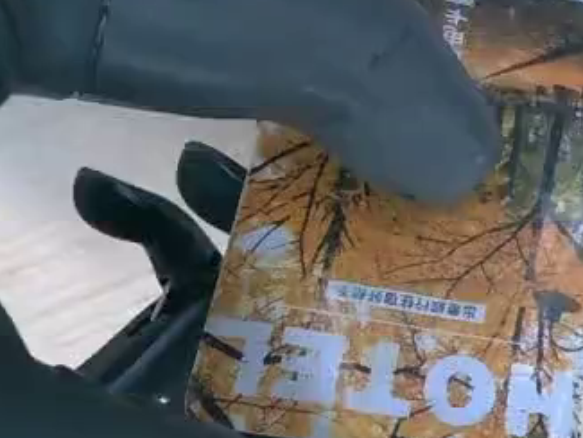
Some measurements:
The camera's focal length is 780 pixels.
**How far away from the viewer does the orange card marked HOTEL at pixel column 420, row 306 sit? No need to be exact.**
11 cm

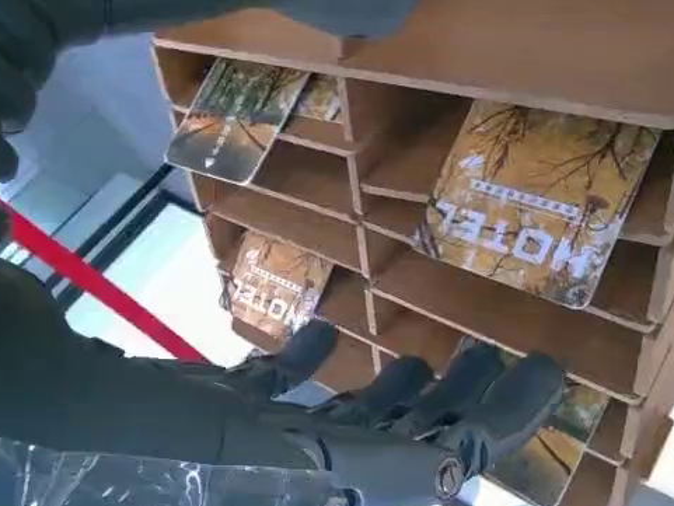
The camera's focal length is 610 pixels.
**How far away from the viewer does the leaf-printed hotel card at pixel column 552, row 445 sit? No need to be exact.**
18 cm

